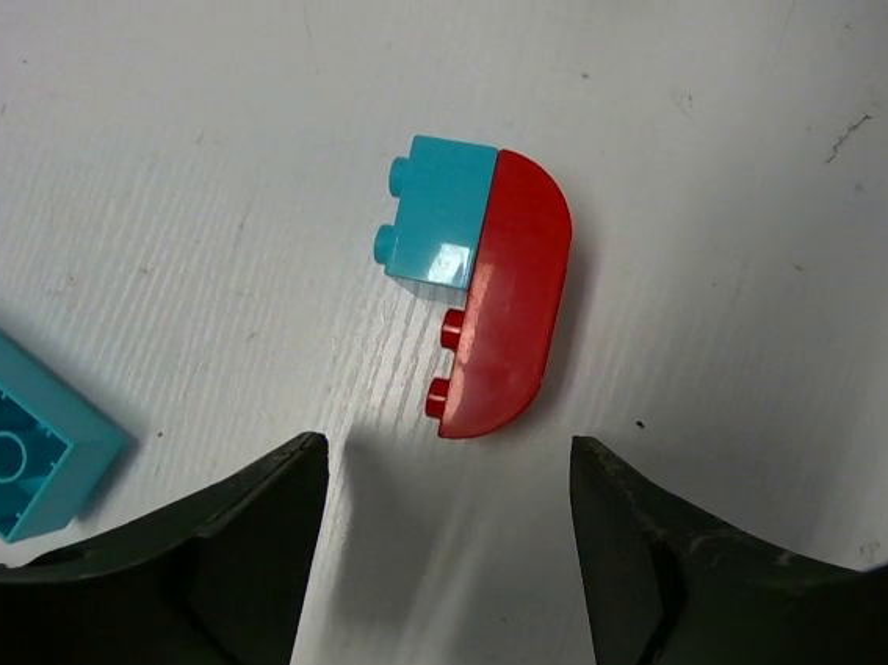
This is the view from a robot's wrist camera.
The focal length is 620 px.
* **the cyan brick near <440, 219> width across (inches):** 0.8
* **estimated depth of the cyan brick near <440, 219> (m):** 0.132
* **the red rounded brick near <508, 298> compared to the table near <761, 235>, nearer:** red rounded brick
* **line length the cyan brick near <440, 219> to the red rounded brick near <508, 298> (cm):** 2.2
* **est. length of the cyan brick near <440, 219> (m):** 0.032
